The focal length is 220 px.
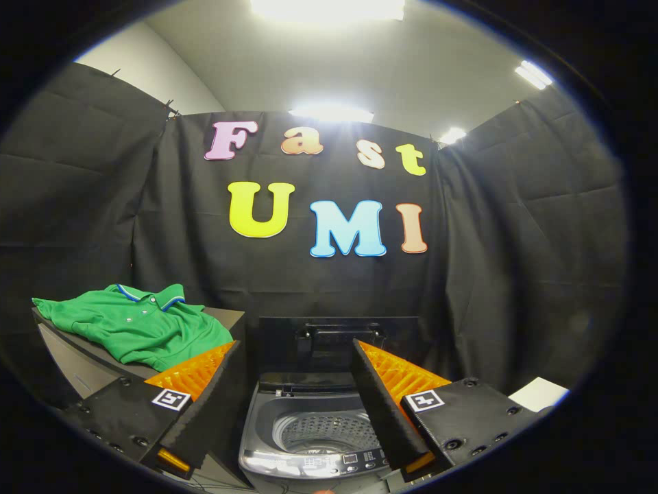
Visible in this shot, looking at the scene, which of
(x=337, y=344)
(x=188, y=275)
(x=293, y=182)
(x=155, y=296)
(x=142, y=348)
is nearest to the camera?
(x=142, y=348)

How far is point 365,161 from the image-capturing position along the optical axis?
1.18 metres

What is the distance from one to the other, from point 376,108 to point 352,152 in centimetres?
179.4

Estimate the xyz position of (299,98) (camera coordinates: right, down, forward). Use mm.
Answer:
(-287, -2077, 2140)

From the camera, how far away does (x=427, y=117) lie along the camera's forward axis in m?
2.21

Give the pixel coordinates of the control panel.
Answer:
(332, 463)

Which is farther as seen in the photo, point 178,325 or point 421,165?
point 421,165

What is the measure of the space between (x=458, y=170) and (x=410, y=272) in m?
0.79

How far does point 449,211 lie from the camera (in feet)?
3.66

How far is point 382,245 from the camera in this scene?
107.8 cm

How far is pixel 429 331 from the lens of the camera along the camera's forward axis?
105.4 cm

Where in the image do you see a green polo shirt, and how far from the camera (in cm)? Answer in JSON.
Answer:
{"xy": [136, 329], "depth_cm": 21.0}

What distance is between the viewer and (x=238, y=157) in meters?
1.03

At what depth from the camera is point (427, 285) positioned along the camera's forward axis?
3.581 ft

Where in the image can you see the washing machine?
(311,440)

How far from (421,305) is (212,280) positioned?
104.4 cm

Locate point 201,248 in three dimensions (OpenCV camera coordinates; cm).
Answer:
(-55.7, 0.4, 87.8)

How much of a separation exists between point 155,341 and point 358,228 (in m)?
0.97

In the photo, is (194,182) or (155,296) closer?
(155,296)

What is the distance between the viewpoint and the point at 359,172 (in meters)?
1.15
